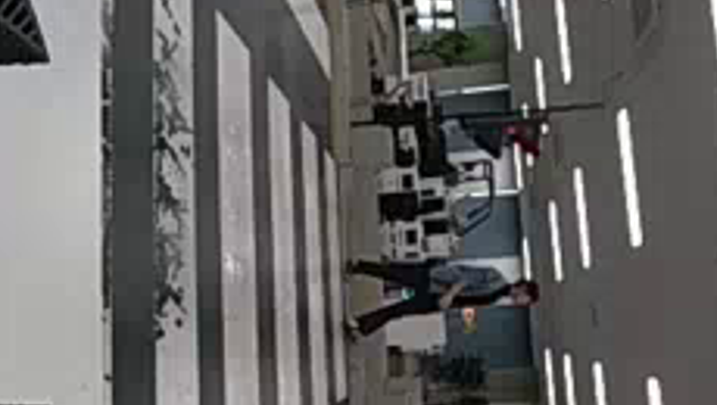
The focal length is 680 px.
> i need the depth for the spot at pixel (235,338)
Estimated at 327.9 centimetres.
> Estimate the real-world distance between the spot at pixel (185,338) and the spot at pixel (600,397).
Roughly 673.9 centimetres.
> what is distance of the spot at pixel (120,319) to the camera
213.9 centimetres from the camera.
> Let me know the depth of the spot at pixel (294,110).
Somewhere near 501.1 centimetres.
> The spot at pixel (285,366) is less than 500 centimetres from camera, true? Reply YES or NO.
YES
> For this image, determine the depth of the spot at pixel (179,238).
It's 267.1 centimetres away.
